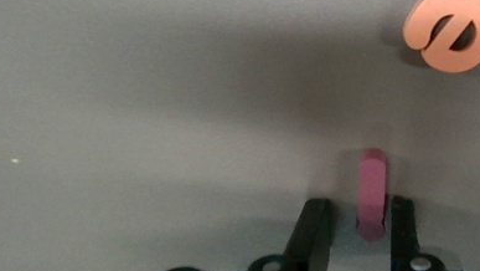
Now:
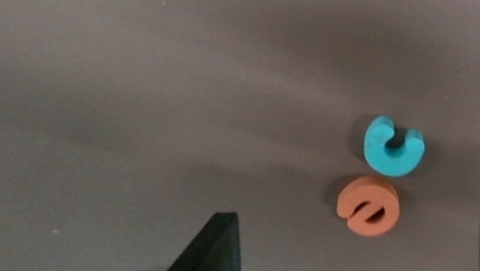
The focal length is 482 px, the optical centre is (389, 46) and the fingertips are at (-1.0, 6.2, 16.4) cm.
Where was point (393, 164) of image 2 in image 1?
out of view
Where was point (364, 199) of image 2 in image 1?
[443, 12]
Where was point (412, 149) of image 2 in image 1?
out of view
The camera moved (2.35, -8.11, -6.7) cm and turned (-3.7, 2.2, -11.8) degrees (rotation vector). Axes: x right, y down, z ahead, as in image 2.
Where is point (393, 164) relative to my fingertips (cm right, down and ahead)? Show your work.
Match in image 1: out of view, so can't triangulate
Estimated depth ≈ 20.1 cm
Right of the camera = (x − centre x) × depth ÷ focal length = (393 − 389) × 20.1 ÷ 482 = 0.2 cm
Down from the camera = (y − centre y) × depth ÷ focal length = (164 − 46) × 20.1 ÷ 482 = 4.9 cm
Offset = (right, down, depth) − fingertips = (0.2, 4.9, 20.1) − (-1.0, 6.2, 16.4) = (1.2, -1.3, 3.7) cm
Between the fingers? no
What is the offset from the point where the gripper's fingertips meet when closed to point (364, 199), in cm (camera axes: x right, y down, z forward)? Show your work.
Match in image 1: (443, 12)
Lens distortion: small
Corrected for the turn = (443, 12) rotated by (3.7, -2.2, 11.8) degrees = (434, -9)
Shift in y = -9 − 199 = -208 px
Pixels from centre = -9 − 46 = -55 px
Depth = (focal length × move down − pixels from centre × move ahead) ÷ shift = (482 × (-8.11) − (-55) × (-6.7)) ÷ (-208) = (-3909.02 − 368.5) ÷ (-208) = -4277.52 ÷ (-208) = 20.6 cm
Right of the camera = (x − centre x) × depth ÷ focal length = (364 − 389) × 20.6 ÷ 482 = -1.1 cm
Down from the camera = (y − centre y) × depth ÷ focal length = (199 − 46) × 20.6 ÷ 482 = 6.5 cm
Offset = (right, down, depth) − fingertips = (-1.1, 6.5, 20.6) − (-1.0, 6.2, 16.4) = (-0.1, 0.3, 4.2) cm
Between the fingers? no
